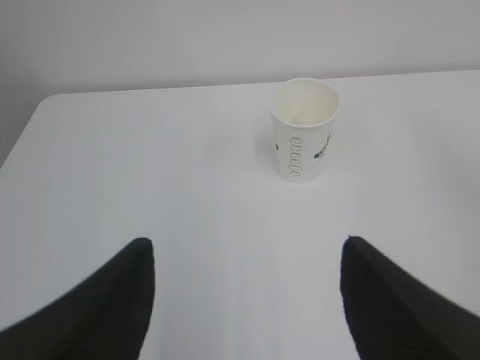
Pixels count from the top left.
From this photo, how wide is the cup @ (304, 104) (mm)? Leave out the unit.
73
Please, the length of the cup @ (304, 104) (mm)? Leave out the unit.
130
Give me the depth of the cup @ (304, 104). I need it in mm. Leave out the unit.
480
